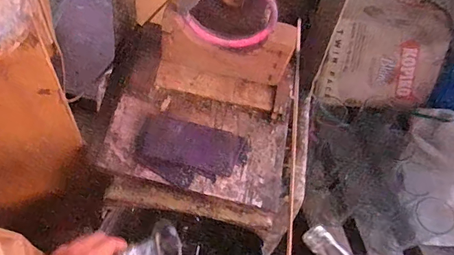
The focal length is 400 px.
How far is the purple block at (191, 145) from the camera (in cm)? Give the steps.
Opposite edges: (141, 132), (242, 161)
Physical span: about 17.5 cm
Apparent span = sqrt((242 - 141)^2 + (161 - 132)^2) = 105 px
Distance from the camera = focal length * physical span / apparent span = 400 * 17.5 / 105 = 66.7 cm
